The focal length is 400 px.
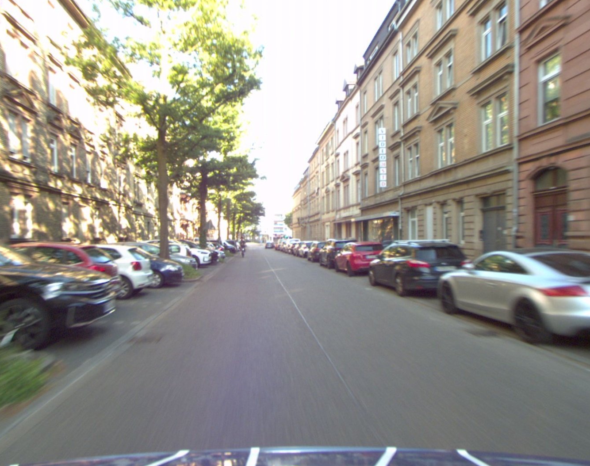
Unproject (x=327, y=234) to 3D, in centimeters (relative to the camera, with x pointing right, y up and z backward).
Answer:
(406, -32, -5373)

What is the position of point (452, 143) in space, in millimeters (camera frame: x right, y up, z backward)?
(7562, 4337, -20736)

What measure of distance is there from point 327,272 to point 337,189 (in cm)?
2729

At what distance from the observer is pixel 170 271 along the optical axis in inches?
514

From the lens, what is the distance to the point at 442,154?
21725mm

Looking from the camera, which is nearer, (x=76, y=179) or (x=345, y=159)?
(x=76, y=179)

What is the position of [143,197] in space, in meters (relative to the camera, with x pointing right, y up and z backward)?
(-14.28, 3.33, -36.45)

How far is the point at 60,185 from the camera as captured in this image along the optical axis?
2088 cm

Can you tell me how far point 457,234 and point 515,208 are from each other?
456 cm

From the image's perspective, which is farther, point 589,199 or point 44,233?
point 44,233

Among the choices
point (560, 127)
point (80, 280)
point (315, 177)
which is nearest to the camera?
point (80, 280)

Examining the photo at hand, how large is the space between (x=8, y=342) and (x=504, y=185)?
52.8 ft

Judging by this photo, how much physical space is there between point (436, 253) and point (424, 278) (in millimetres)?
771

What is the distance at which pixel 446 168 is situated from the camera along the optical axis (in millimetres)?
20091

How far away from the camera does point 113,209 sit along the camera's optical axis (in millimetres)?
28336

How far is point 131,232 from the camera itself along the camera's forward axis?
3243 centimetres

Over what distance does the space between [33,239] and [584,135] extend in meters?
21.5

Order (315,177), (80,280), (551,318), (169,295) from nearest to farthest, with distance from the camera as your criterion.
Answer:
(551,318) < (80,280) < (169,295) < (315,177)

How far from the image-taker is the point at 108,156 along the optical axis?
91.9ft

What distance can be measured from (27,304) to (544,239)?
15508 millimetres

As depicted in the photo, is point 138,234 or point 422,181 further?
point 138,234

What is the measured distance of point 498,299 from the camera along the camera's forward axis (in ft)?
22.0

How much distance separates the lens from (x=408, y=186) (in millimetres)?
25583
